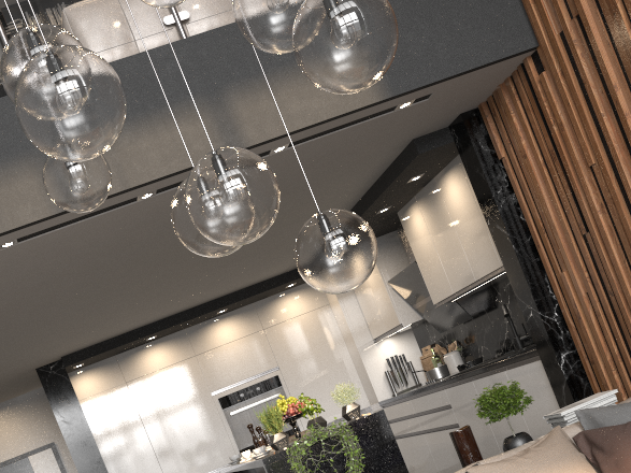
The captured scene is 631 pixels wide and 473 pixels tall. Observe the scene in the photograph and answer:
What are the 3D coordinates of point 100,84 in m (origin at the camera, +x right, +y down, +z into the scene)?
(-0.45, -0.31, 2.04)

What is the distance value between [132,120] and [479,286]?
3403 millimetres

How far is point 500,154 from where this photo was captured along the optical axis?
5.97m

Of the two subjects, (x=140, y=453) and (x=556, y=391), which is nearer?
(x=556, y=391)

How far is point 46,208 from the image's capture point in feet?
14.9

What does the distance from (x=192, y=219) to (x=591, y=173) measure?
11.0 feet

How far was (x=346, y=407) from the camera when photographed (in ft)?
20.9

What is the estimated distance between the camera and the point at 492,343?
796 centimetres

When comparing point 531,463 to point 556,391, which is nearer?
point 531,463

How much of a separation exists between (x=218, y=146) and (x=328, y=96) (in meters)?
0.63

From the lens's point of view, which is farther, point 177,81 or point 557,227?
point 557,227

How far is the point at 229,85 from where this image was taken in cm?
491

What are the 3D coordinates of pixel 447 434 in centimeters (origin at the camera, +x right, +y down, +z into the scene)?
(112, 164, 785)

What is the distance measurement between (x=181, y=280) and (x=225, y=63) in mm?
2776

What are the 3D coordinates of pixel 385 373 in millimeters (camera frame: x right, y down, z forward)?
(693, 1330, 9270)

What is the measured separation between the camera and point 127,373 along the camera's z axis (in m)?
9.05

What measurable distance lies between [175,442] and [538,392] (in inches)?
161

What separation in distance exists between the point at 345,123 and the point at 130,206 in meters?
1.20

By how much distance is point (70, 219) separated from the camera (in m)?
4.73

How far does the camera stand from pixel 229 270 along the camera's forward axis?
7.86 m

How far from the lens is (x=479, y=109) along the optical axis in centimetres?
605

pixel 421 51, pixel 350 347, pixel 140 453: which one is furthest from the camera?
pixel 350 347

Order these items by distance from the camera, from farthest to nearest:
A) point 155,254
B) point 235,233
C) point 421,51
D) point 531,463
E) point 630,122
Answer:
point 155,254 → point 421,51 → point 630,122 → point 531,463 → point 235,233
